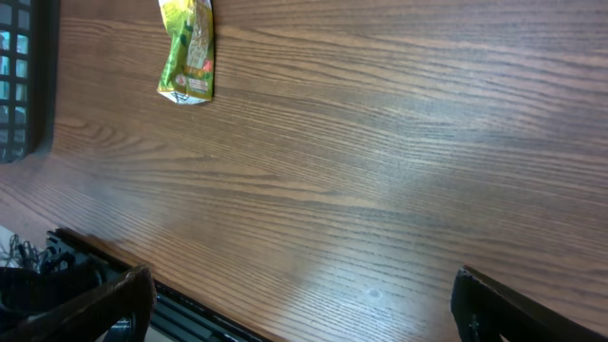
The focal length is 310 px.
In which direction and by how much should the end effector translate sideways to align with the green packet, in centimeters?
left 13.5 centimetres
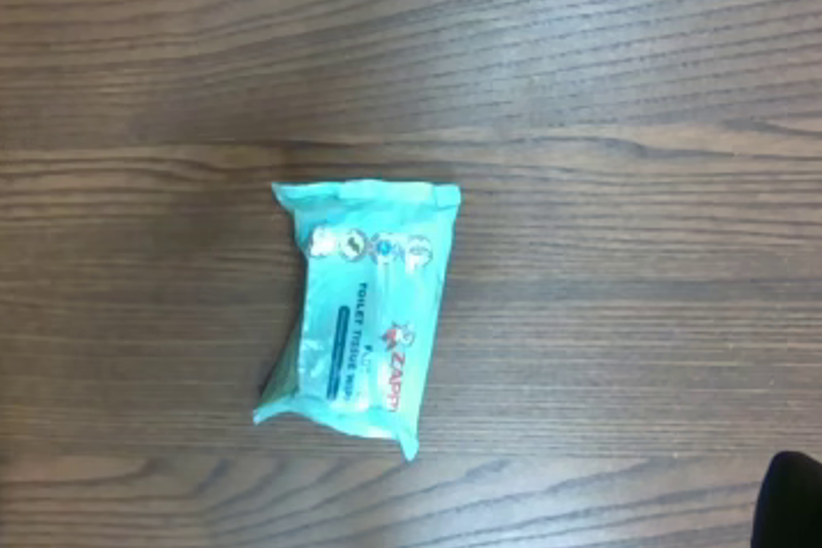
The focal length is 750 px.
In which direction and by how much should the end effector translate sideways to align with the teal packet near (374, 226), in centimeters?
right 1.1 centimetres
